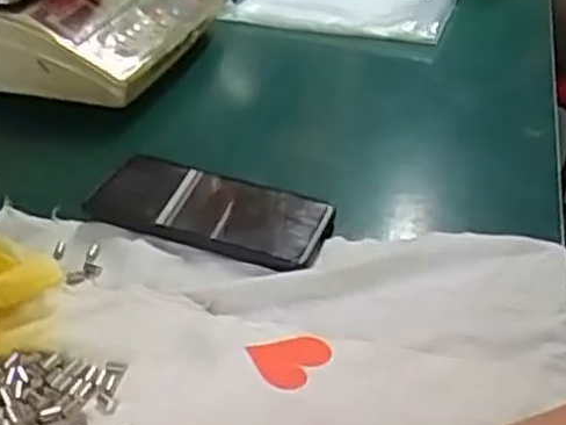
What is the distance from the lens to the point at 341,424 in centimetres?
41.7

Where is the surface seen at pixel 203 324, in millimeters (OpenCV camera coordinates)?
(-46, 65, 472)

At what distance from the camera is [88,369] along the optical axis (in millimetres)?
446

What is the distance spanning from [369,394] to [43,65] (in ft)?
1.347

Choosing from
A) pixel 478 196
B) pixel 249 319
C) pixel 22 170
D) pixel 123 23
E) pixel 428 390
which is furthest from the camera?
pixel 22 170

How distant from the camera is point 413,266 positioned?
517 millimetres

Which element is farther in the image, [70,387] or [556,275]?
[556,275]

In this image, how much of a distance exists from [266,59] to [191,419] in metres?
0.547

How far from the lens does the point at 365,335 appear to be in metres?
0.466

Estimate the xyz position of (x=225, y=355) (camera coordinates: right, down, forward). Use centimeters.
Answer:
(-3.2, 8.1, 45.7)

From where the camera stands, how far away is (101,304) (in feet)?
1.591

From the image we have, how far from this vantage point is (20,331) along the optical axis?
46.8cm

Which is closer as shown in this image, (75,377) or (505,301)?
(75,377)

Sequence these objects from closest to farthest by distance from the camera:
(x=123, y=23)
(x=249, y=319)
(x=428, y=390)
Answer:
(x=428, y=390) → (x=249, y=319) → (x=123, y=23)

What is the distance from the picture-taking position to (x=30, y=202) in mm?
910

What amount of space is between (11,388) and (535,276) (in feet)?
1.057

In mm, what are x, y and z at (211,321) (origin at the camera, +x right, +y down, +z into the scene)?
(-41, 64, 475)

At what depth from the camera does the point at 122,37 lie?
2.353 feet

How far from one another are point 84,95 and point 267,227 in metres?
0.238

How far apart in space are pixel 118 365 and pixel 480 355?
0.204 metres

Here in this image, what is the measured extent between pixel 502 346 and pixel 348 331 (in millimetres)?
91

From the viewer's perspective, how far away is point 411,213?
0.572 m

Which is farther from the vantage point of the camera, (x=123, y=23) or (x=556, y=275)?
(x=123, y=23)
